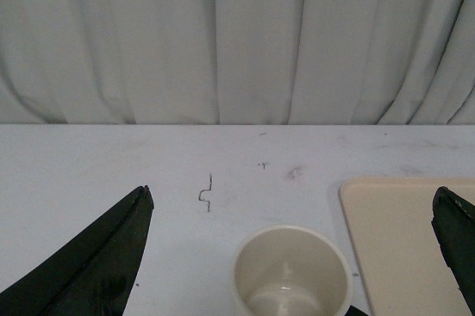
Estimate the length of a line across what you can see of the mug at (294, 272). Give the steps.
Physical span ≈ 9.3 cm
Edge pixels: (233, 272), (349, 272)
Span in pixels = 349 - 233 = 116 px
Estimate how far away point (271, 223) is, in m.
0.418
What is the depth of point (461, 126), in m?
0.616
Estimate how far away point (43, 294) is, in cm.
6.1
